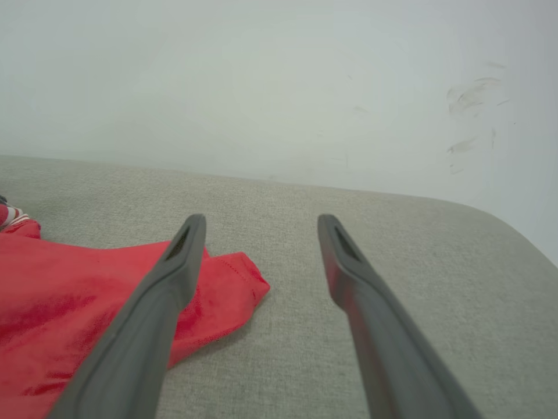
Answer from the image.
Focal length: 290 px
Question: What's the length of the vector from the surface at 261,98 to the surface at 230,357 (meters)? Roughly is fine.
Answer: 0.45

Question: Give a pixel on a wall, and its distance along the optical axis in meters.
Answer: 259,76, 0.49 metres

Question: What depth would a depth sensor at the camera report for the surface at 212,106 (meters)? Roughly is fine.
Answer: 0.52

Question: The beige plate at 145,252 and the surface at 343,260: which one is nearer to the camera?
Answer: No beige plate in this image

